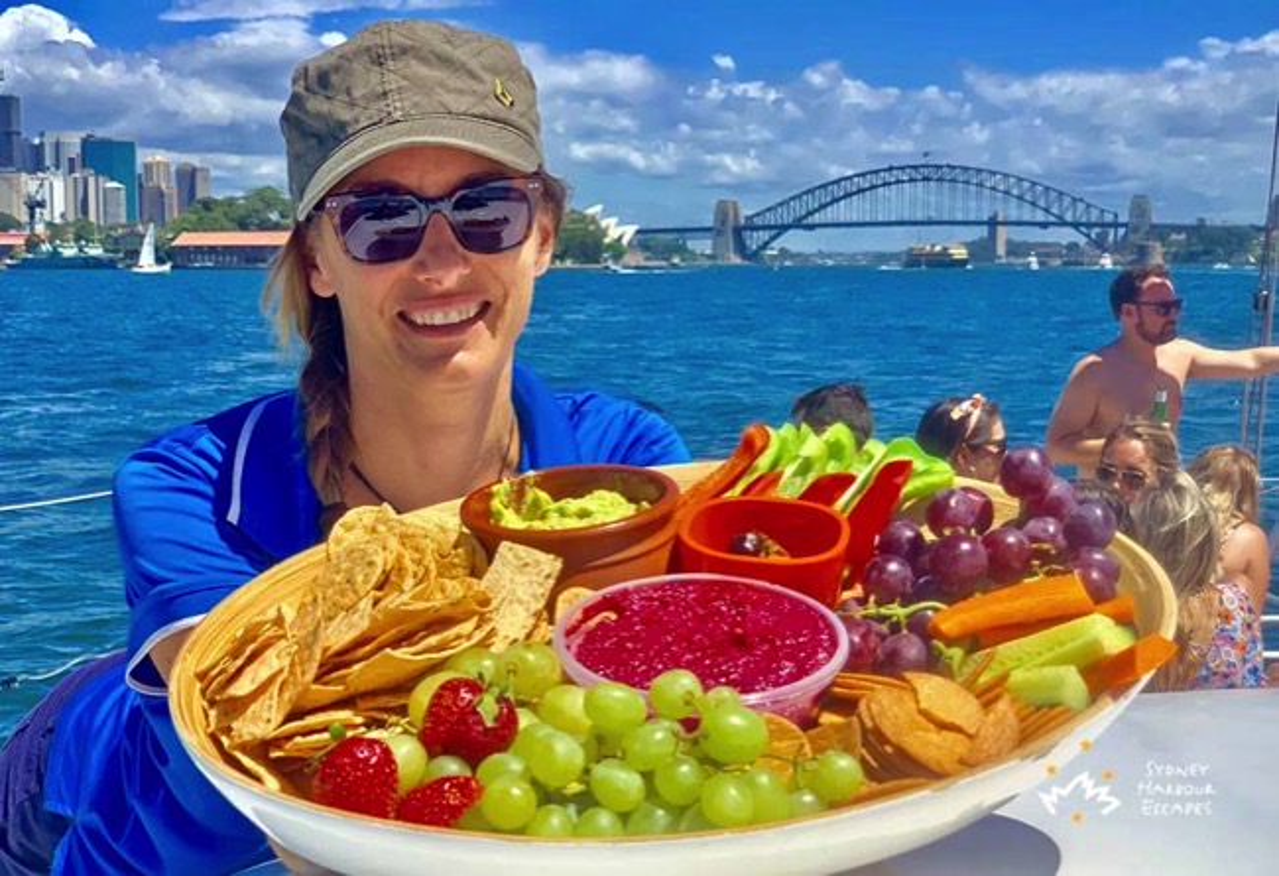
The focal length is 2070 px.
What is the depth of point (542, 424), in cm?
140.4
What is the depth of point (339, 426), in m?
1.349
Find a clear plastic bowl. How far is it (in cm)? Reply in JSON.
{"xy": [762, 699], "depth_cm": 93.2}
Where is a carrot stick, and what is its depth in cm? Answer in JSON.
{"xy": [1014, 607], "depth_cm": 99.6}
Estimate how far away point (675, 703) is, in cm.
90.0
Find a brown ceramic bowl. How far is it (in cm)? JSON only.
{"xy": [597, 540], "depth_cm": 110.1}
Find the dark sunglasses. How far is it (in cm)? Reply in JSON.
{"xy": [412, 215], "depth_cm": 121.4}
